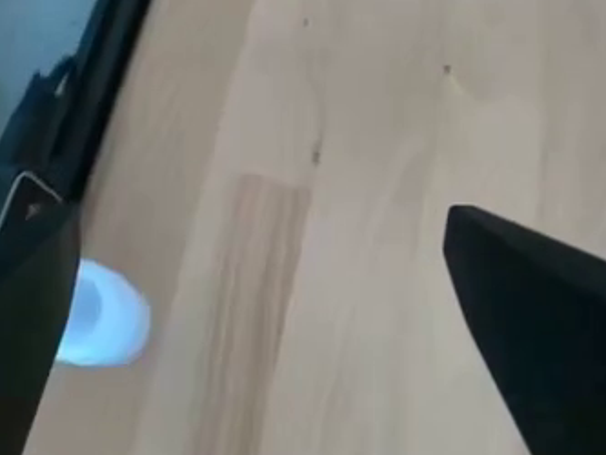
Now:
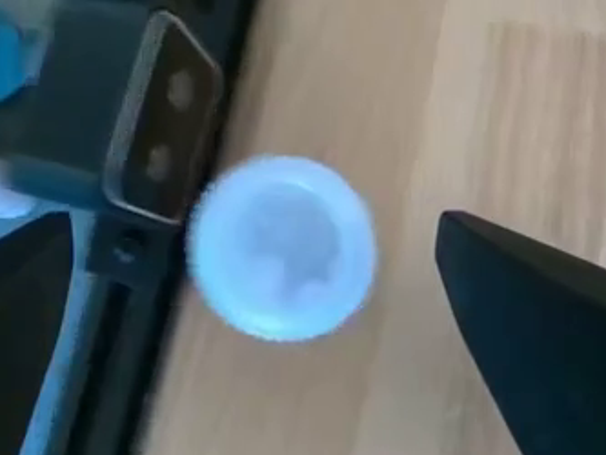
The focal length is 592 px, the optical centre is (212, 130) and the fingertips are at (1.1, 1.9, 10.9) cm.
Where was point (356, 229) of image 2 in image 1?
[117, 313]
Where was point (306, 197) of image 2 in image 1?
[92, 290]
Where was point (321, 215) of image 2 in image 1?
[94, 302]
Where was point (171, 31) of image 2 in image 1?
[30, 183]
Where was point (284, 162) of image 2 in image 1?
[92, 266]
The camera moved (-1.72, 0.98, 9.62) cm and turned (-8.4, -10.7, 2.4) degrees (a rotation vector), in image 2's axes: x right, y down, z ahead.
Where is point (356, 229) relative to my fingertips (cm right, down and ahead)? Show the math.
In image 1: (117, 313)
Lens distortion: small
Corrected for the turn = (117, 313) rotated by (8.4, 10.7, -2.4) degrees = (235, 221)
Shift in x = 235 − 356 = -121 px
Pixels from centre = 235 − 212 = 23 px
Depth = (focal length × move right − pixels from centre × move ahead) / shift = (592 × (-1.72) − 23 × 9.62) / (-121) = (-1018.24 − 221.26) / (-121) = -1239.5 / (-121) = 10.2 cm
Right of the camera = (x − centre x) × depth / focal length = (356 − 212) × 10.2 / 592 = 2.5 cm
Down from the camera = (y − centre y) × depth / focal length = (229 − 130) × 10.2 / 592 = 1.7 cm
Offset = (right, down, depth) − fingertips = (2.5, 1.7, 10.2) − (1.1, 1.9, 10.9) = (1.4, -0.2, -0.7) cm
Between the fingers? yes
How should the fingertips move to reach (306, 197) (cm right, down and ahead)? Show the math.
In image 1: (92, 290)
Lens distortion: small
Corrected for the turn = (92, 290) rotated by (8.4, 10.7, -2.4) degrees = (211, 200)
Shift in x = 211 − 306 = -95 px
Pixels from centre = 211 − 212 = -1 px
Depth = (focal length × move right − pixels from centre × move ahead) / shift = (592 × (-1.72) − (-1) × 9.62) / (-95) = (-1018.24 − (-9.62)) / (-95) = -1008.62 / (-95) = 10.6 cm
Right of the camera = (x − centre x) × depth / focal length = (306 − 212) × 10.6 / 592 = 1.7 cm
Down from the camera = (y − centre y) × depth / focal length = (197 − 130) × 10.6 / 592 = 1.2 cm
Offset = (right, down, depth) − fingertips = (1.7, 1.2, 10.6) − (1.1, 1.9, 10.9) = (0.6, -0.7, -0.3) cm
Between the fingers? yes
